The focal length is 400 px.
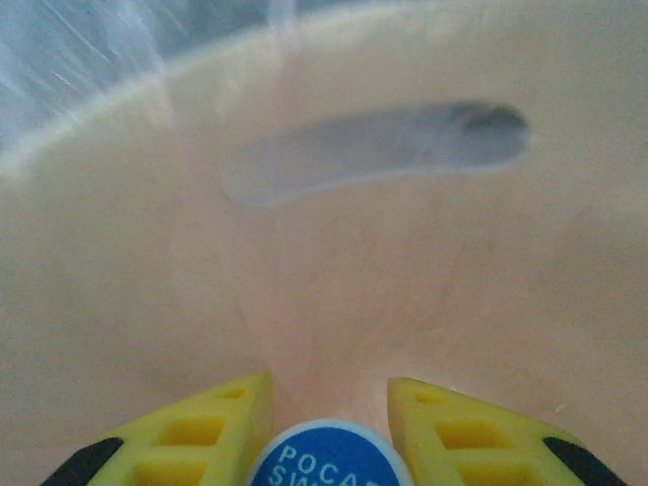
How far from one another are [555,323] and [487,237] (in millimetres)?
55

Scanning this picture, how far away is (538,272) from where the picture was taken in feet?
0.486

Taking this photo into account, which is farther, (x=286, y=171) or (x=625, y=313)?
(x=625, y=313)

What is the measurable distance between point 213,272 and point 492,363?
6.22 inches

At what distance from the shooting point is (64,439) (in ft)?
0.423

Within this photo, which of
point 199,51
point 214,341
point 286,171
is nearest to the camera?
point 199,51

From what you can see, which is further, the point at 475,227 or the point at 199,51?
the point at 475,227

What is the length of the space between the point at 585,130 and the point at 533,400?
0.166m

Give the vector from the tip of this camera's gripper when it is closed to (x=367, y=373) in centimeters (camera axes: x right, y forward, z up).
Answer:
(2.1, 12.3, -3.4)

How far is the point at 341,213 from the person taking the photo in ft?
0.452

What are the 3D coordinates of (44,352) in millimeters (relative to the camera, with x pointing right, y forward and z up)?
(-77, 107, -29)

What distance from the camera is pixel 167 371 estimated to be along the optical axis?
15.3cm

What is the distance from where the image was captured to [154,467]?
55 mm

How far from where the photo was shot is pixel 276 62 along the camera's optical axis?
0.279 ft

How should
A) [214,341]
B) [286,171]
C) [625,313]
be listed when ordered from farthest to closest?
[214,341]
[625,313]
[286,171]

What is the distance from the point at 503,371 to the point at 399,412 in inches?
6.52

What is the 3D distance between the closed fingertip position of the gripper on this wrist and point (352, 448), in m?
0.033

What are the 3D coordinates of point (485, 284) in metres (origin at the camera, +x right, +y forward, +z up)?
(0.068, 0.169, -0.016)

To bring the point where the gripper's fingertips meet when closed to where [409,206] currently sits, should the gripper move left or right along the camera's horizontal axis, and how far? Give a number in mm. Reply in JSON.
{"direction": "right", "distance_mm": 28}

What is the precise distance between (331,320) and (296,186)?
0.093 meters

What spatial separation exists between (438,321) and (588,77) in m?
0.143

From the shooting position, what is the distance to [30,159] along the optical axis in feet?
0.257

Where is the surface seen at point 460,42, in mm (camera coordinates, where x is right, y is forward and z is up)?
(28, 83, 43)

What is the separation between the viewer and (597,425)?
181 millimetres

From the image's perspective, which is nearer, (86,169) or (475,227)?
(86,169)

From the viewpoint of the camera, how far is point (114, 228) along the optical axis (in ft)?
0.332

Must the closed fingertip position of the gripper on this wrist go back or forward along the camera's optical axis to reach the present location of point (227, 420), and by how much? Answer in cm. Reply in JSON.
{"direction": "back", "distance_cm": 2.6}
